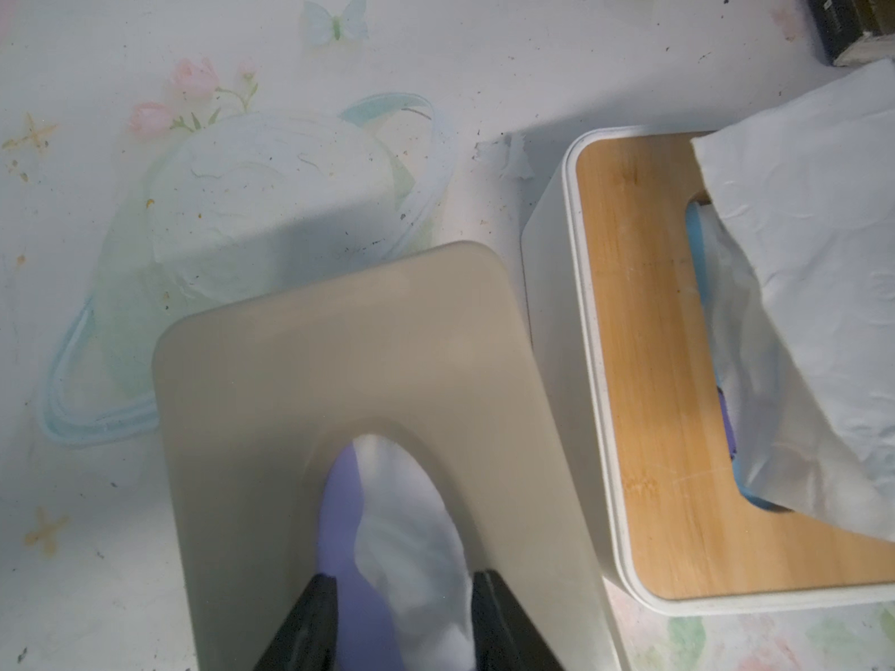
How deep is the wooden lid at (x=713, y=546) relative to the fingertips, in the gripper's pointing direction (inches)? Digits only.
1.2
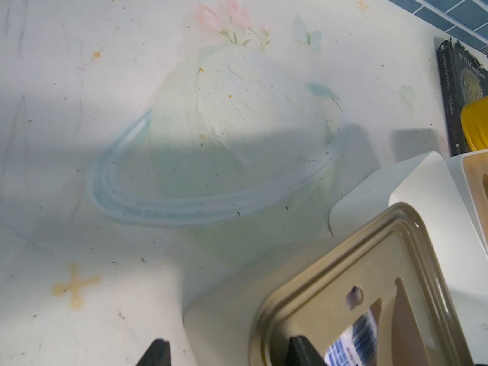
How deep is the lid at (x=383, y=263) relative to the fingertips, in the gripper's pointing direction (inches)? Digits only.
1.4
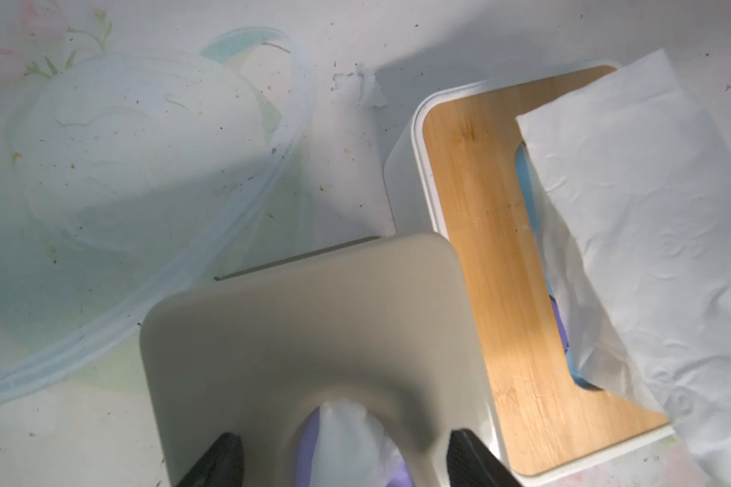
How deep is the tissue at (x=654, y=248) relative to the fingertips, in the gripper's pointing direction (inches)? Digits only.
1.3
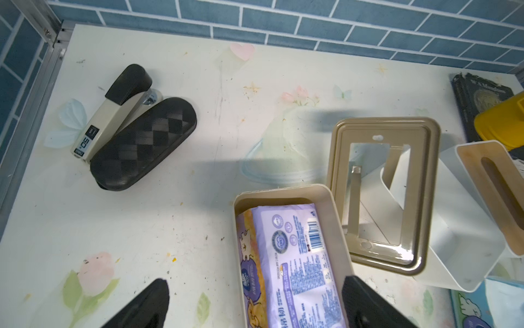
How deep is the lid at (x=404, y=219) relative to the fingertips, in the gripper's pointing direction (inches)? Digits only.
4.5
